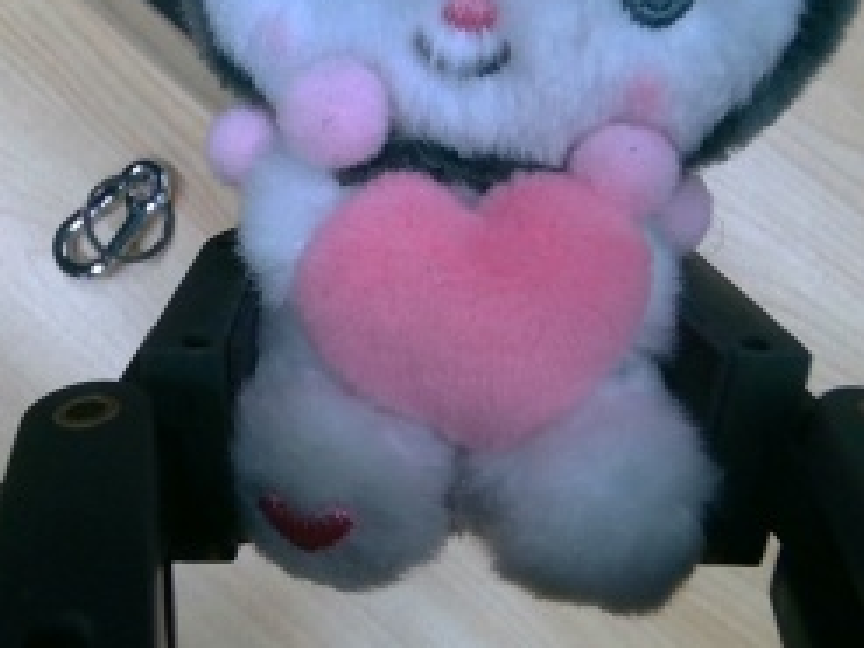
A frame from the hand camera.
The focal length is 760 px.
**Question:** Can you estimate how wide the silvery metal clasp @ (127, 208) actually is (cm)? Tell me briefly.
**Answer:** The estimated width of the silvery metal clasp @ (127, 208) is 2.8 centimetres.

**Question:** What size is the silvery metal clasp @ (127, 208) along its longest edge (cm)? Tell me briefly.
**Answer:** The true length of the silvery metal clasp @ (127, 208), not its pixel size, is 4.5 centimetres.

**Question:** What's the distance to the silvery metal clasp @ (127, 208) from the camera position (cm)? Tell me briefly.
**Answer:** The z-distance from the camera to the silvery metal clasp @ (127, 208) is 25.7 centimetres.

